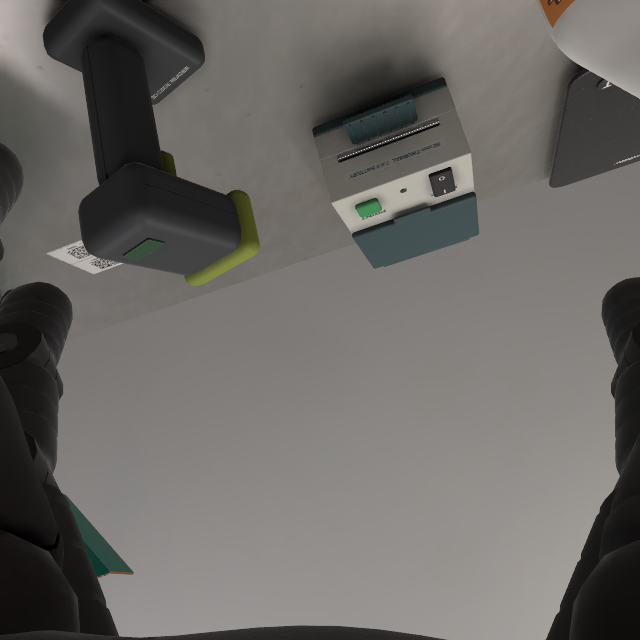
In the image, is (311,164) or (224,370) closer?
(311,164)

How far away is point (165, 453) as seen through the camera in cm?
223.9

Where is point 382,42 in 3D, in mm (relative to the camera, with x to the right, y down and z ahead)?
(48, -215, 453)

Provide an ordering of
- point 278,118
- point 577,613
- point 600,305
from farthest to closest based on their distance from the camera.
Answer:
point 600,305 → point 278,118 → point 577,613

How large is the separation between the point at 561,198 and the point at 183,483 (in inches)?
67.06

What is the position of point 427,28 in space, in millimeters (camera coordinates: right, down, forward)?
(83, -225, 450)

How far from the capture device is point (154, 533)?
7.167ft

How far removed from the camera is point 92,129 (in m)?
0.34

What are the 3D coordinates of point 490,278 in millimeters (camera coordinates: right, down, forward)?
(591, -144, 2024)

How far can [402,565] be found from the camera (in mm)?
1914

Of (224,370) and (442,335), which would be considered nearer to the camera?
(442,335)

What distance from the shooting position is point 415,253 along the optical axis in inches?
25.81

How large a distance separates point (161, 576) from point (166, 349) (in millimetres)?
845

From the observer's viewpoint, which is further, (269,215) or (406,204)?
(269,215)

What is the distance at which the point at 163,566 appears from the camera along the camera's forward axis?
2148mm

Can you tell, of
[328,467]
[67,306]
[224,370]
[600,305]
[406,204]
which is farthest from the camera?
[224,370]

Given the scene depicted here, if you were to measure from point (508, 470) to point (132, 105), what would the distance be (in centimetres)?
180.3

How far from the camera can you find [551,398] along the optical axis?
1889 mm

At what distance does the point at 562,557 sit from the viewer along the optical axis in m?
1.79

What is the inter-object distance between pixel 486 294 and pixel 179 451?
4.176ft

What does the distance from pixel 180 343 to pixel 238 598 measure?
3.154 ft

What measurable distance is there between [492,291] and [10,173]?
2.00m

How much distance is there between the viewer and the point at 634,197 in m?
1.94
